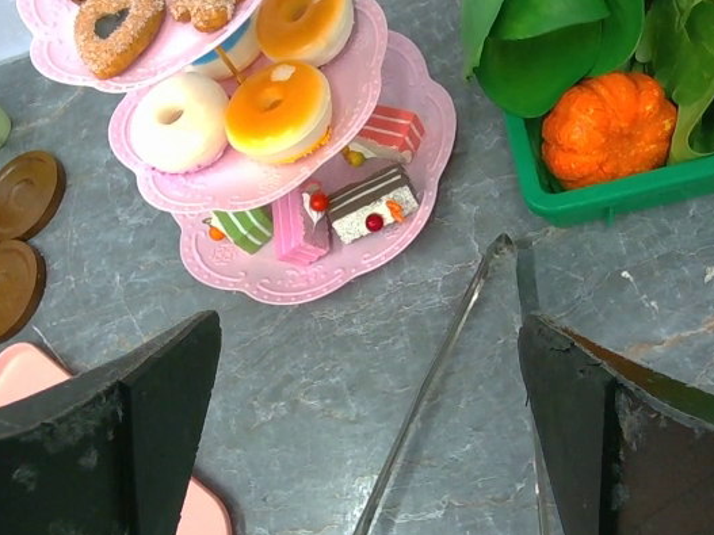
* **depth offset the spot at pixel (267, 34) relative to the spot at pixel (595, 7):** 2.8 inches
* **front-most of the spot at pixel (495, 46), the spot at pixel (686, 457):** the spot at pixel (686, 457)
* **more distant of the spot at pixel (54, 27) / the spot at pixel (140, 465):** the spot at pixel (54, 27)
